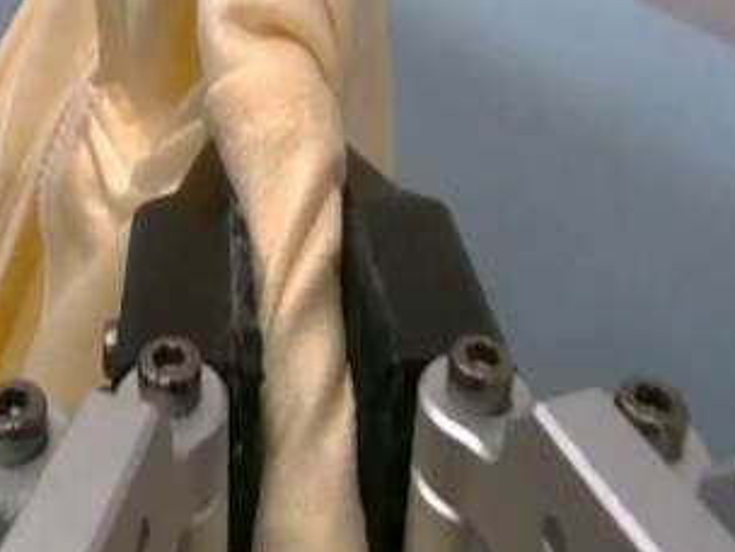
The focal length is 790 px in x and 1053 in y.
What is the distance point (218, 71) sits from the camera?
0.127 meters

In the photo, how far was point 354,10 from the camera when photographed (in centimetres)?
14.4

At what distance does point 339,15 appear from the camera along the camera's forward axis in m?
0.139

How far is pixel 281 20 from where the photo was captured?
0.129 m

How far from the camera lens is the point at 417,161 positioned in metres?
0.638
